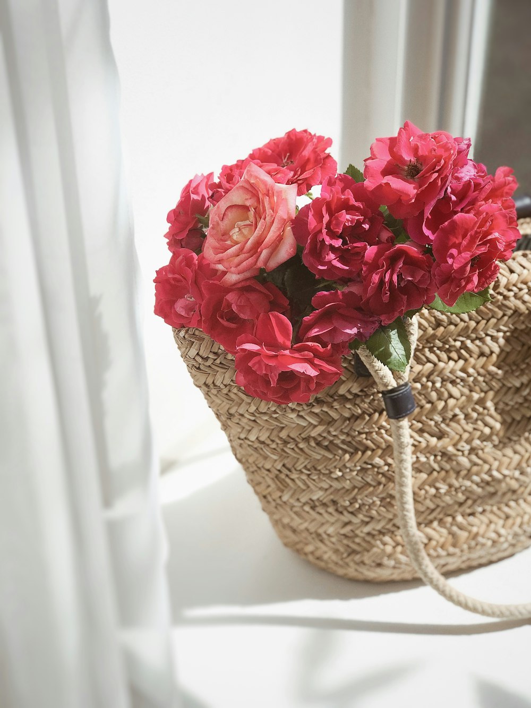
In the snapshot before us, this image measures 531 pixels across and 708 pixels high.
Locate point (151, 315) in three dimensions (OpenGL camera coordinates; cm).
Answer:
(-17, 6, -91)

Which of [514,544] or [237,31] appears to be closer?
[514,544]

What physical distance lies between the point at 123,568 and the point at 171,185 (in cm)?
56

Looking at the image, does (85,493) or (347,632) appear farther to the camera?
(347,632)

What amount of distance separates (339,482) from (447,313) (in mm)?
208

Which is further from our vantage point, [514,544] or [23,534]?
[514,544]

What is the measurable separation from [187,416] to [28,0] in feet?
2.44

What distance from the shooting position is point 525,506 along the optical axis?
73cm

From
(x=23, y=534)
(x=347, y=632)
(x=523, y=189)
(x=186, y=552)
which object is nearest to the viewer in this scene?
(x=23, y=534)

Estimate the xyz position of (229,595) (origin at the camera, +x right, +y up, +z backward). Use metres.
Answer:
(-0.04, -0.29, -0.74)

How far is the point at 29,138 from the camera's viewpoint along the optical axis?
1.31ft

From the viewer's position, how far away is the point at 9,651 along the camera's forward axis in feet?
1.48

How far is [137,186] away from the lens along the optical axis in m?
0.83

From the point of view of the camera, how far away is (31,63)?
1.27 ft

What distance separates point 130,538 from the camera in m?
0.51

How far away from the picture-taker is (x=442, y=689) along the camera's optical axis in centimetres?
61

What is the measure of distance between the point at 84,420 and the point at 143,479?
82 mm

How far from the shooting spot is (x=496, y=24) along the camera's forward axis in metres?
2.53

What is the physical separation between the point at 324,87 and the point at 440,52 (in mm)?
204

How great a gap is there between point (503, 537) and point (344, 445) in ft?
0.82

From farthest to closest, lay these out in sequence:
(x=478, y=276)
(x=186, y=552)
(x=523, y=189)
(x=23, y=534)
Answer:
1. (x=523, y=189)
2. (x=186, y=552)
3. (x=478, y=276)
4. (x=23, y=534)

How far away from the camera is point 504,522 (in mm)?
726

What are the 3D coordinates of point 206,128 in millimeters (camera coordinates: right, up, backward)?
(-87, 331, -902)
